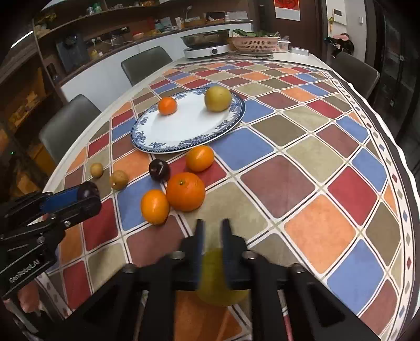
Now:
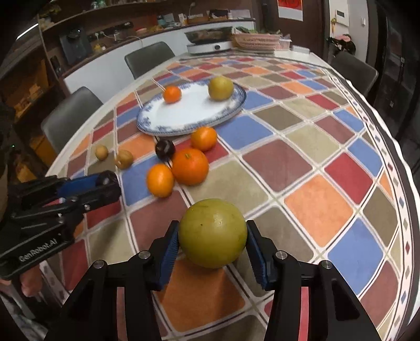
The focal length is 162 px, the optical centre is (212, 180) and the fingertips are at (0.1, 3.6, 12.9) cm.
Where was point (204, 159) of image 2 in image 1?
[199, 184]
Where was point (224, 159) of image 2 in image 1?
[222, 181]
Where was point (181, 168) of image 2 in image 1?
[175, 195]
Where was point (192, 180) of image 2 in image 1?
[186, 207]
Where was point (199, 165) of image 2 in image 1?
[194, 191]
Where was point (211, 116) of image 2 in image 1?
[207, 131]
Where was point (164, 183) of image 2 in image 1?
[157, 210]
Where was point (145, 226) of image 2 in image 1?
[142, 252]
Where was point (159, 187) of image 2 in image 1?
[154, 214]
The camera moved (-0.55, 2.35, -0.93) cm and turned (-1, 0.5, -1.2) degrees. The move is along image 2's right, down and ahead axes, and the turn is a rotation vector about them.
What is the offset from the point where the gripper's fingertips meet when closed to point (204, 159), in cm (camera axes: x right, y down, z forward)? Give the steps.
Same point in image 1: (199, 184)
Lens distortion: small
Corrected for the turn = (199, 184) rotated by (1, -0.5, 1.2) degrees = (198, 181)
Disparity in y = 181 - 159 = 22 px
Pixels from centre = 181 - 180 = 1 px
Depth = (focal length · move down - pixels from centre · move ahead) / disparity = (162 · 2.35 - 1 · (-0.93)) / 22 = (380.7 - (-0.93)) / 22 = 381.63 / 22 = 17.3 cm
Right of the camera = (x - centre x) · depth / focal length = (204 - 212) · 17.3 / 162 = -0.9 cm
Down from the camera = (y - centre y) · depth / focal length = (159 - 180) · 17.3 / 162 = -2.2 cm
From the fingertips = (right, down, depth) - fingertips = (-0.9, -2.2, 17.3) - (0.1, 3.6, 12.9) = (-1.0, -5.8, 4.4) cm
Would the fingertips close on that exact spot? no
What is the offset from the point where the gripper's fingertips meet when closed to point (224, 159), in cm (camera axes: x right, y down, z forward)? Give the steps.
Same point in image 1: (222, 181)
Lens distortion: small
Corrected for the turn = (222, 181) rotated by (1, -0.5, 1.2) degrees = (221, 178)
Disparity in y = 178 - 159 = 19 px
Pixels from centre = 178 - 180 = -2 px
Depth = (focal length · move down - pixels from centre · move ahead) / disparity = (162 · 2.35 - (-2) · (-0.93)) / 19 = (380.7 - 1.86) / 19 = 378.84 / 19 = 19.9 cm
Right of the camera = (x - centre x) · depth / focal length = (224 - 212) · 19.9 / 162 = 1.5 cm
Down from the camera = (y - centre y) · depth / focal length = (159 - 180) · 19.9 / 162 = -2.6 cm
From the fingertips = (right, down, depth) - fingertips = (1.5, -2.6, 19.9) - (0.1, 3.6, 12.9) = (1.4, -6.2, 7.0) cm
Would the fingertips close on that exact spot? no
